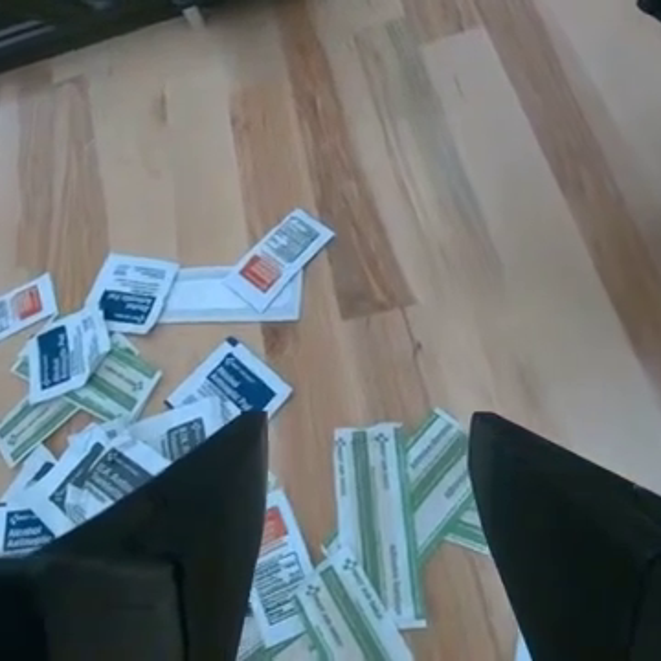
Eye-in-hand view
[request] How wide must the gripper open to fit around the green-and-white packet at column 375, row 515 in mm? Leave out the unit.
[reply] 34
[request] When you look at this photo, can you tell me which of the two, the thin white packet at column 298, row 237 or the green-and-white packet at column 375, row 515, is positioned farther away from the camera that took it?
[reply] thin white packet
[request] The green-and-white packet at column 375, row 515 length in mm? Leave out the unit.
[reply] 75
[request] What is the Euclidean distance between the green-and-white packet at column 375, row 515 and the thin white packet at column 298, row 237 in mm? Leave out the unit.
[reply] 159
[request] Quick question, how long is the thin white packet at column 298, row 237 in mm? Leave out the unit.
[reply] 62
